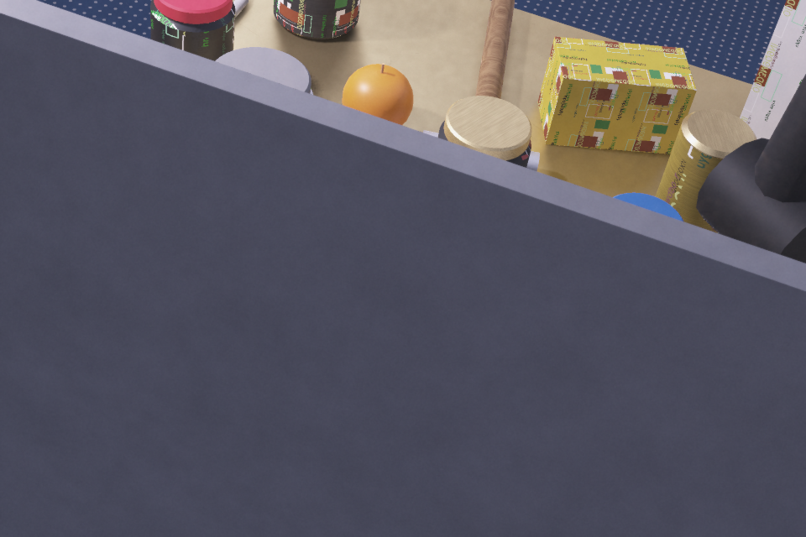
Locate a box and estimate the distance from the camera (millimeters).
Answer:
[614,95], 1224 millimeters

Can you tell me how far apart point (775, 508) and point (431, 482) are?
21.3 cm

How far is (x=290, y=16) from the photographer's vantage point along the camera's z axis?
4.326 feet

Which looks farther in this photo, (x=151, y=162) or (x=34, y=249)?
(x=34, y=249)

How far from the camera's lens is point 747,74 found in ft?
9.731

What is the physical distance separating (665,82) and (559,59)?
0.101m

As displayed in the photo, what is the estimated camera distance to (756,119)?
1.213m

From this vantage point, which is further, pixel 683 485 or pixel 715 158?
pixel 715 158

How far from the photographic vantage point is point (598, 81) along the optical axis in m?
1.212

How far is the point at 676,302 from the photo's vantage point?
0.661 metres

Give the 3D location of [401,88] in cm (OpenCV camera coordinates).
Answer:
(-0.1, -16.6, 120.5)

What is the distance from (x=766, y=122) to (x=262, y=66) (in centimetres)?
47.5

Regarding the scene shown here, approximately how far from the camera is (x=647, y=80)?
1.222 m

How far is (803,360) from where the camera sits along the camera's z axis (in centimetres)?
65.5

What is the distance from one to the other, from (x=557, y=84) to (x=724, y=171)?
0.326 m

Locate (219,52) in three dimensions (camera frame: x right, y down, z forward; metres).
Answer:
(-0.168, -0.198, 1.195)

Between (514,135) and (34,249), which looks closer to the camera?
(34,249)

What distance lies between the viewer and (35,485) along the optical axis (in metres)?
1.005
